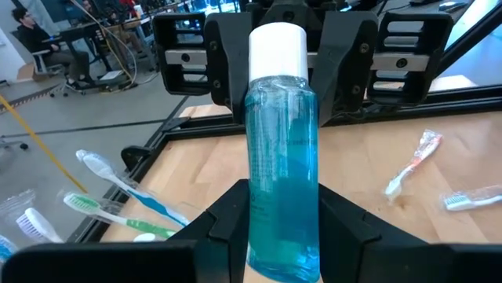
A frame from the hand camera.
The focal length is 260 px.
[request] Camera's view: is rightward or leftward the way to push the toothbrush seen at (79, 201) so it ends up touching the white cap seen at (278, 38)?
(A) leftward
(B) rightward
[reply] B
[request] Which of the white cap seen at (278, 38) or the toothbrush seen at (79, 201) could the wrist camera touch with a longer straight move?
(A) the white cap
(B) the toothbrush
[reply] B
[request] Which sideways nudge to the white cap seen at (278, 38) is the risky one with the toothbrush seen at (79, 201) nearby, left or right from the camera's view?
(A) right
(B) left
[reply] B
